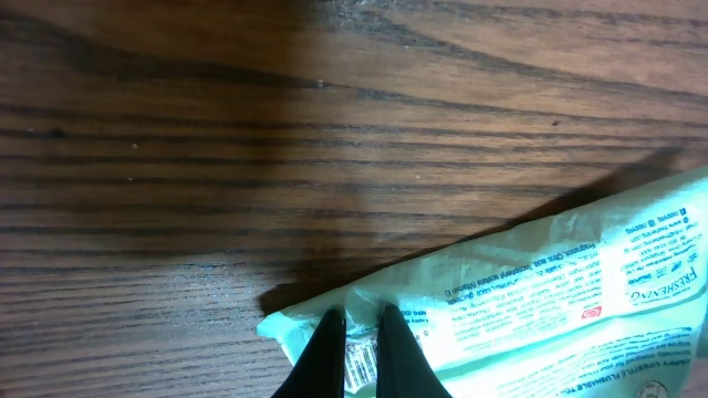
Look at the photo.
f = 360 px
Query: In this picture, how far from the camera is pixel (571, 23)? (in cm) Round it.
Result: About 8 centimetres
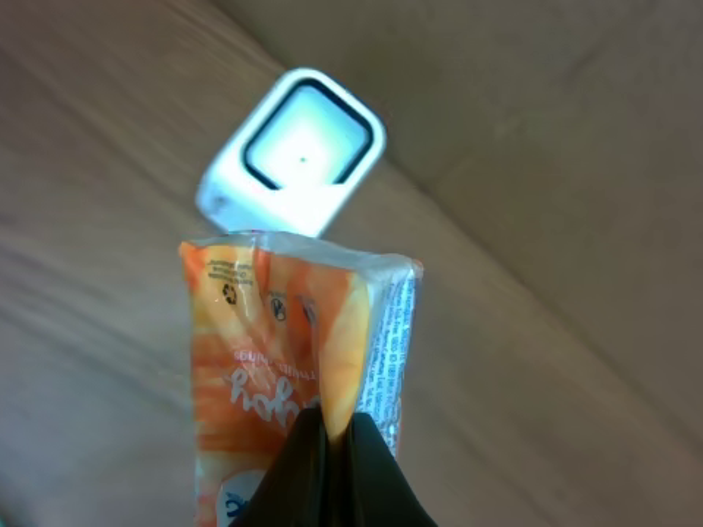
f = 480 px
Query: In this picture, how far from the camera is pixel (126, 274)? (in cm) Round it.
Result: About 34 centimetres
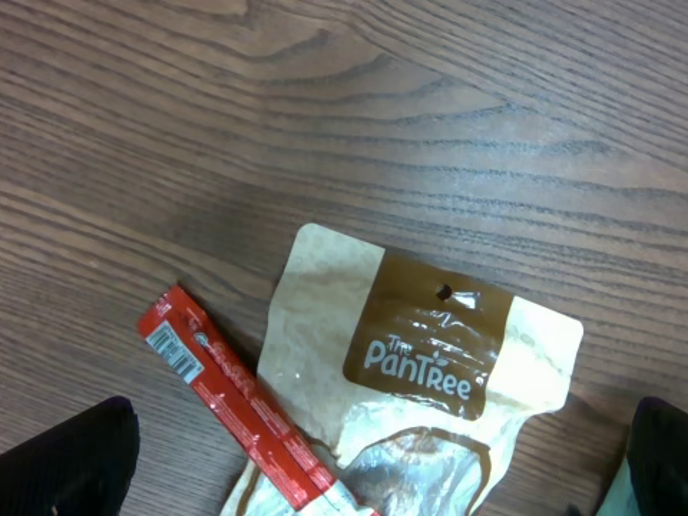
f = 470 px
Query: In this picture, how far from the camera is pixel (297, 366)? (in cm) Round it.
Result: About 23 centimetres
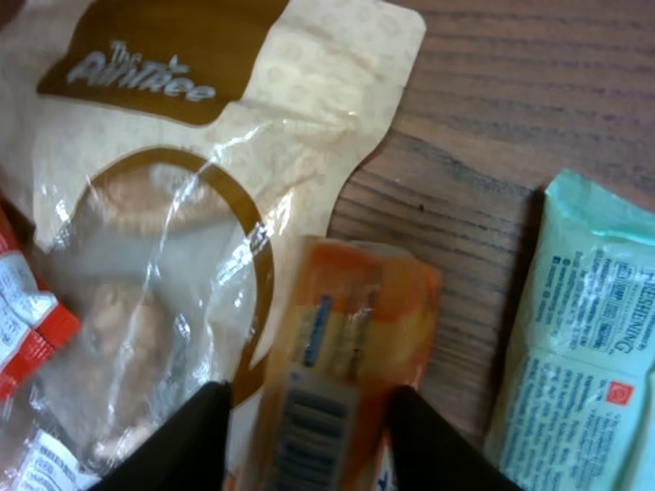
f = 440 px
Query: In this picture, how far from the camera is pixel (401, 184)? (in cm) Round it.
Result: About 14 centimetres
